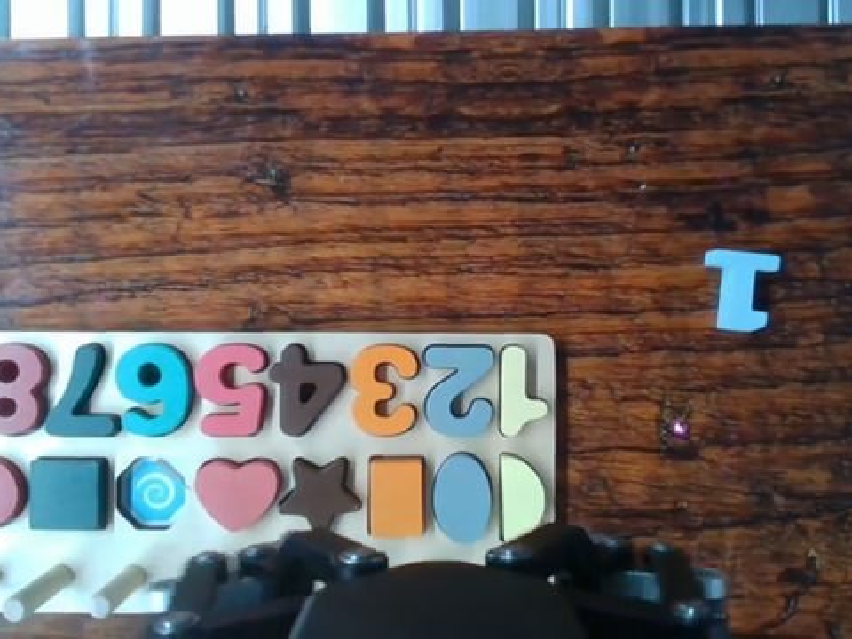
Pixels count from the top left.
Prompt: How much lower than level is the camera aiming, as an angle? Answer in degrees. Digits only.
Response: 88

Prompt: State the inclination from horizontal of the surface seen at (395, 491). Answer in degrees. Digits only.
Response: 5

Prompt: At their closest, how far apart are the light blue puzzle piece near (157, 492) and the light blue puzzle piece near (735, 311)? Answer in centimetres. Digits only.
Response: 28.9

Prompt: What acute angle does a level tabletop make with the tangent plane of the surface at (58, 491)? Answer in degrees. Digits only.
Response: 4

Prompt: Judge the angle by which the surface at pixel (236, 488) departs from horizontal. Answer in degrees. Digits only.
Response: 2

